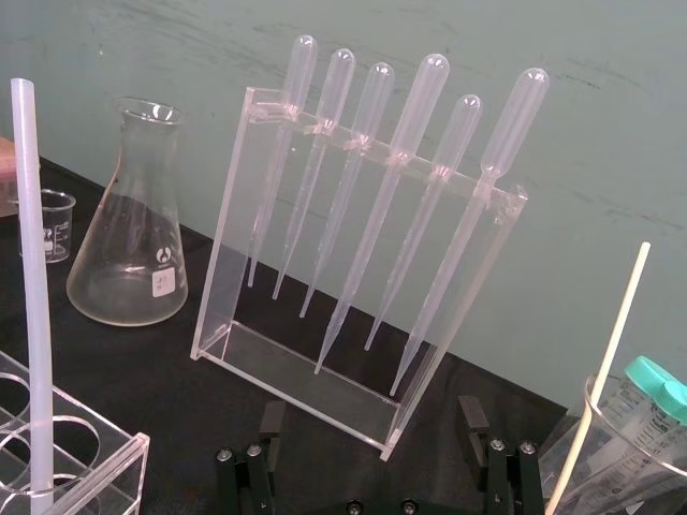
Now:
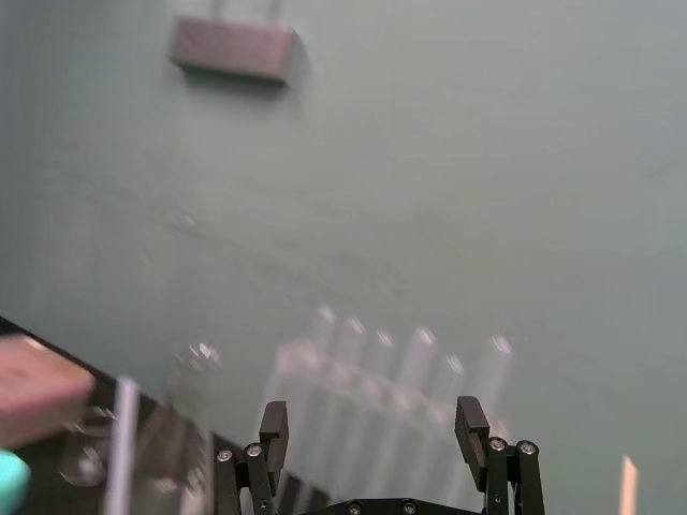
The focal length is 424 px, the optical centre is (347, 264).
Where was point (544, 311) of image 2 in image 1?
[562, 110]
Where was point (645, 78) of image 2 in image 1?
out of view
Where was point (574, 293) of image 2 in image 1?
[601, 87]
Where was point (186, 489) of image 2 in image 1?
[156, 269]
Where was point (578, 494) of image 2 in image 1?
[562, 299]
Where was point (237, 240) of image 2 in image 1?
[206, 29]
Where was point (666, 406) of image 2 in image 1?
[672, 213]
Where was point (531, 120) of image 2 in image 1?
out of view
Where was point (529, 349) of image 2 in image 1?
[538, 154]
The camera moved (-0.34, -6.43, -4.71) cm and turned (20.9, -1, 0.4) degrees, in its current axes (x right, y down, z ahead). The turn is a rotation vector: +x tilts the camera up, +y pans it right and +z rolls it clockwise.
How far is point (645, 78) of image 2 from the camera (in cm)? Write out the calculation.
In image 1: out of view, so can't triangulate
Depth by eye ≈ 57.2 cm
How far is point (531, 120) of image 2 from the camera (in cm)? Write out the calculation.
In image 1: out of view, so can't triangulate
Depth by eye ≈ 62.4 cm
